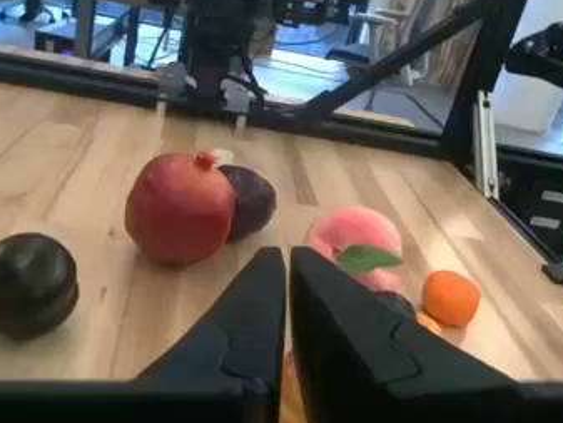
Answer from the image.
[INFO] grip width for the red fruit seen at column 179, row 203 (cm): 7.7
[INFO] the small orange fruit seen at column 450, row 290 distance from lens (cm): 41.4
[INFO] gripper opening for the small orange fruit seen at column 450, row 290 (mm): 41
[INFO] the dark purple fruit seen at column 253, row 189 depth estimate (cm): 44.5
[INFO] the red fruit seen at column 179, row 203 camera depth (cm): 37.4
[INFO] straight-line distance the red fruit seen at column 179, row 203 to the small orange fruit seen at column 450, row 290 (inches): 8.6
